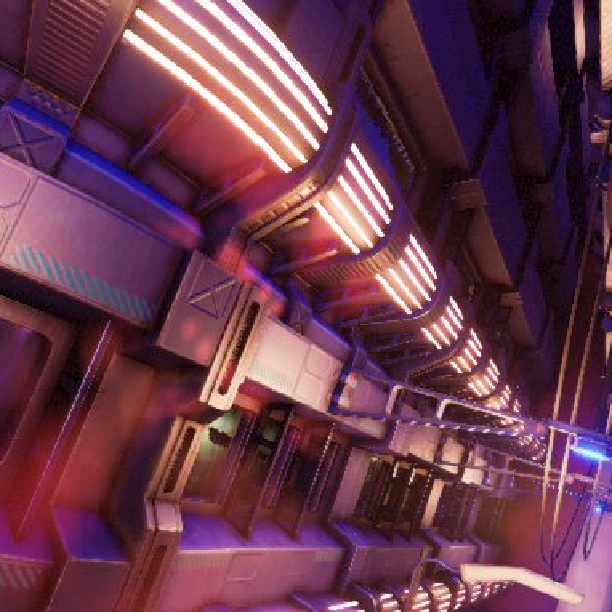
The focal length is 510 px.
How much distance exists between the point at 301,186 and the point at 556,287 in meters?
17.9

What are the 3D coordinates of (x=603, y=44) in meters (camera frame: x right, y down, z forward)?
(2.49, -2.23, 4.82)

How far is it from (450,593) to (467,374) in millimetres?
5452

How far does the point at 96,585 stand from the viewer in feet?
10.9

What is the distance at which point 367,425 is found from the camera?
7.52 m

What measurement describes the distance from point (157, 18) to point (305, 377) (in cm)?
383

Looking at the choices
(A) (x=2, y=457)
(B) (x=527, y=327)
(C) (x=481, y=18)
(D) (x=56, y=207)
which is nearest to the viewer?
(D) (x=56, y=207)

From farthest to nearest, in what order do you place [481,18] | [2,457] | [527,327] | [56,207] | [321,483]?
[527,327] > [481,18] > [321,483] > [2,457] > [56,207]

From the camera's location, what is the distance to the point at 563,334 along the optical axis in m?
22.4

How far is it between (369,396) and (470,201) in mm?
4401

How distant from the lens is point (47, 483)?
329cm

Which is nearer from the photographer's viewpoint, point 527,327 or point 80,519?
point 80,519

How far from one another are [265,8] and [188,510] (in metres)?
4.79

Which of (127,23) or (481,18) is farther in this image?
(481,18)

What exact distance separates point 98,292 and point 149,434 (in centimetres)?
128

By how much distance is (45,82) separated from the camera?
3495 mm

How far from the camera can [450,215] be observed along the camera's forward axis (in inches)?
391

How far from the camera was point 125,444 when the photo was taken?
13.1 feet

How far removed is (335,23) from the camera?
4.46m

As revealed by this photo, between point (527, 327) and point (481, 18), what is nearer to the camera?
point (481, 18)

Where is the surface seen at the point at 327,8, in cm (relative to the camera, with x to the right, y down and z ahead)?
(15, -246, 436)

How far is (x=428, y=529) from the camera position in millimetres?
12772

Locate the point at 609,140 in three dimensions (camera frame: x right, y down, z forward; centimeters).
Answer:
(268, -148, 505)
